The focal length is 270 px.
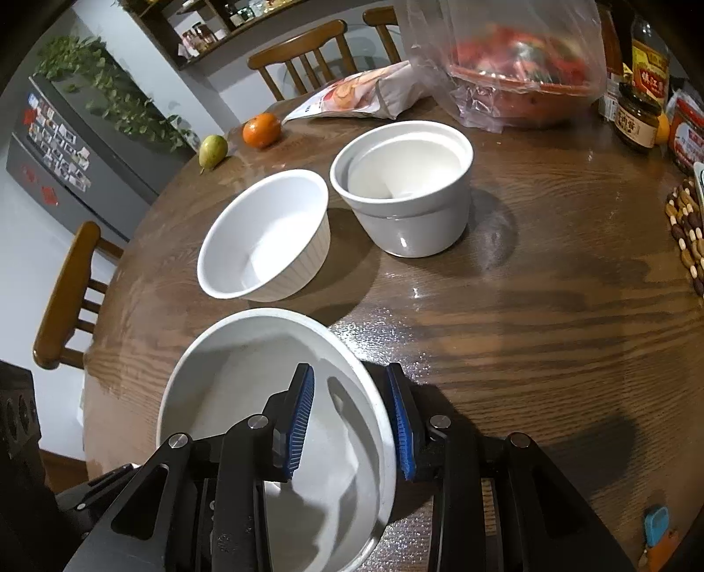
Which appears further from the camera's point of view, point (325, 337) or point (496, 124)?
point (496, 124)

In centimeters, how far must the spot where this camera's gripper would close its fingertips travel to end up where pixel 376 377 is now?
2.6

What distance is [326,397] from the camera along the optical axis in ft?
0.478

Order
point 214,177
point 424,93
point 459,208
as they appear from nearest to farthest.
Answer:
1. point 459,208
2. point 424,93
3. point 214,177

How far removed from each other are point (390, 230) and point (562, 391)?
132mm

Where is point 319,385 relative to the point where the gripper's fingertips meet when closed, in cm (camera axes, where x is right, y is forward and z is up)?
(-1.8, 1.7, -1.1)

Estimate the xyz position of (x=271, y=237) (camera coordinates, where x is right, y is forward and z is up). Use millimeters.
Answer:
(-69, 228, 56)

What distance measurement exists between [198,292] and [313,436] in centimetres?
19.3

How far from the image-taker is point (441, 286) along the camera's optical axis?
0.525 ft

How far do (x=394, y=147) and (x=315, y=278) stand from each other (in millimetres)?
111

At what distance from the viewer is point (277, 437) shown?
0.073 m

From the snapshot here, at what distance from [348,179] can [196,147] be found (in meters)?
1.489

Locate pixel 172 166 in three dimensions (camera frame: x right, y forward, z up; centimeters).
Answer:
(-91.2, 104.7, 69.1)

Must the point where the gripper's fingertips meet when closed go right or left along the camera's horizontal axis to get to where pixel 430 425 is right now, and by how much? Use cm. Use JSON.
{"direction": "right", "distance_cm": 2.4}

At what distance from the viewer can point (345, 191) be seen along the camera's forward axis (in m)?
0.136

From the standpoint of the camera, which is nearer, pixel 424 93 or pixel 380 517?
pixel 380 517

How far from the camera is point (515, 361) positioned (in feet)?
0.408

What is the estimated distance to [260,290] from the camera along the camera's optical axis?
0.496 ft

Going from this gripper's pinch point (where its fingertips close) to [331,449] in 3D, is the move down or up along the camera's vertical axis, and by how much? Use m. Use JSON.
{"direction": "down", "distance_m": 0.050}

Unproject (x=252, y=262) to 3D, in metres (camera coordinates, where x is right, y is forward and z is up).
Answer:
(-0.084, 0.223, 0.033)

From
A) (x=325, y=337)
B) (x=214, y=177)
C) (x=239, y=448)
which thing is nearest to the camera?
(x=239, y=448)

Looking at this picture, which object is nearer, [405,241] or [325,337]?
[325,337]

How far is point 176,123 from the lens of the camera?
3.174 ft

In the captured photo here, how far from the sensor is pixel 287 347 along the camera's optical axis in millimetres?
142

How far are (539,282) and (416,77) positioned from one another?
0.270m

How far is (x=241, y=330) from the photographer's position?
0.139 meters

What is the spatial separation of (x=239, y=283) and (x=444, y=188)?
6.65 inches
